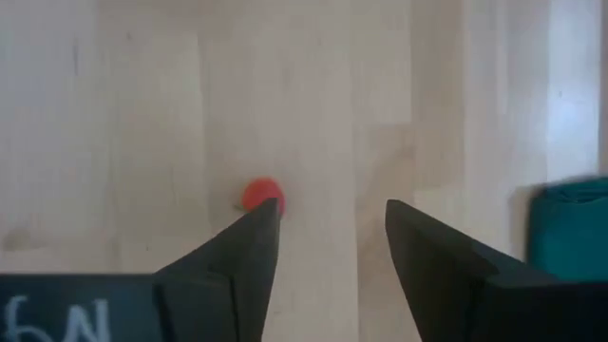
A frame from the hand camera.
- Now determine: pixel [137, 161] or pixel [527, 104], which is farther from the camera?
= pixel [527, 104]
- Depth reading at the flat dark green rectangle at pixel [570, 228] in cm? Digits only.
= 26.3
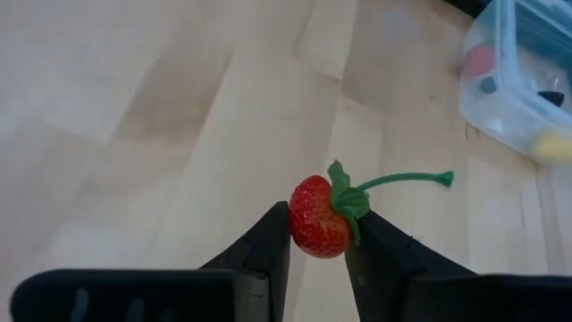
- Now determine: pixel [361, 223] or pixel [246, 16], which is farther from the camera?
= pixel [246, 16]
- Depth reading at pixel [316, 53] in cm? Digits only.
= 25.7
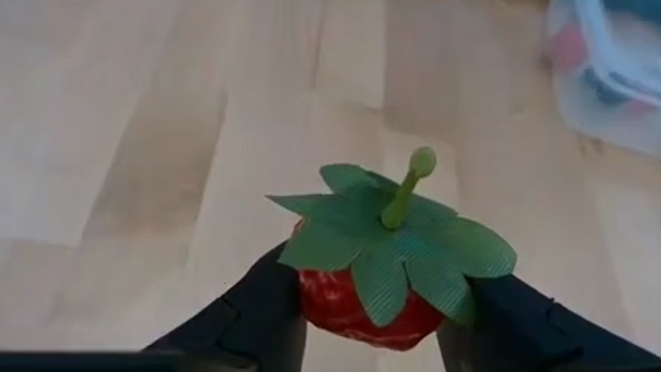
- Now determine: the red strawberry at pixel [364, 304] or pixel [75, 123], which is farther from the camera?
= pixel [75, 123]
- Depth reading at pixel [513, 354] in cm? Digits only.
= 6.5
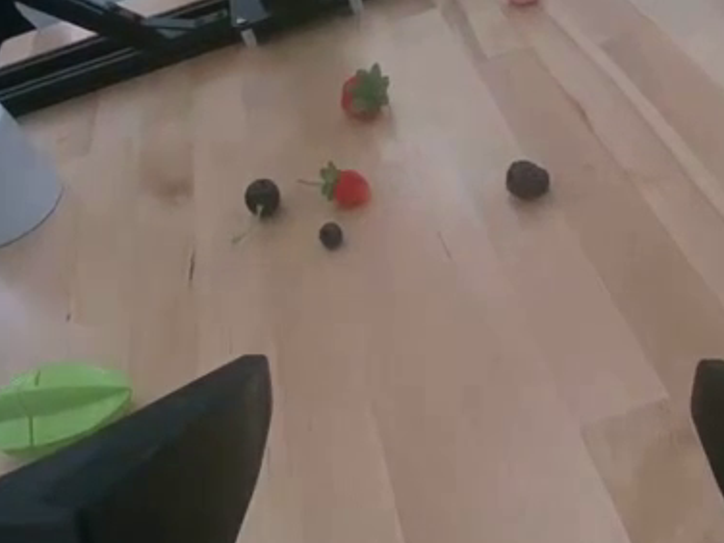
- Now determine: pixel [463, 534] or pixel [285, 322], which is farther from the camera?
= pixel [285, 322]
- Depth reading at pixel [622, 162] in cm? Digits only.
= 38.8
